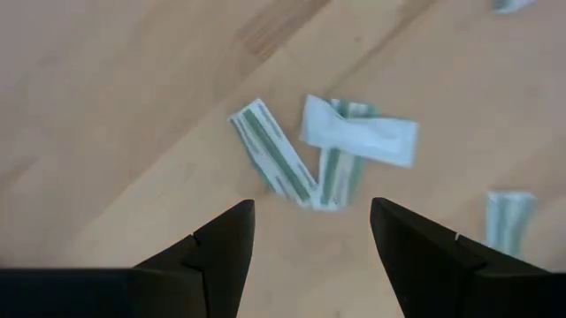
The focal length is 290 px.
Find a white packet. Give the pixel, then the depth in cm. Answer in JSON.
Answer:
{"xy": [359, 140], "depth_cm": 20.6}

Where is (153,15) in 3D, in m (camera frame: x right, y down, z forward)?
(-0.086, -0.095, 0.187)

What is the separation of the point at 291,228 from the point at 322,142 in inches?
2.86

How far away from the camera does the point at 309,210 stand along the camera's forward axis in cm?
22.3

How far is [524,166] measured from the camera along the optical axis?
0.222m

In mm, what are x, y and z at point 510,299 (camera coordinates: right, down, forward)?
(38, 24, 48)

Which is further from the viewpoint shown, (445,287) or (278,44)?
(278,44)

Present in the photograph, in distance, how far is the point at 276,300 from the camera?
242mm

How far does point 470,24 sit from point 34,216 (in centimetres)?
34.7

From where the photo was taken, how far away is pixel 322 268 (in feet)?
0.775

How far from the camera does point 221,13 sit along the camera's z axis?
188 millimetres

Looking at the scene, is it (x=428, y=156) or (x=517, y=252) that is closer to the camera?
(x=428, y=156)

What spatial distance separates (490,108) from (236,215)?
0.215 metres

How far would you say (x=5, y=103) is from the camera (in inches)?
7.70

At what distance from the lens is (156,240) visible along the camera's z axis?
8.83 inches

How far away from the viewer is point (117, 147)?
8.10 inches

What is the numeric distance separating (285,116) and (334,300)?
163 mm
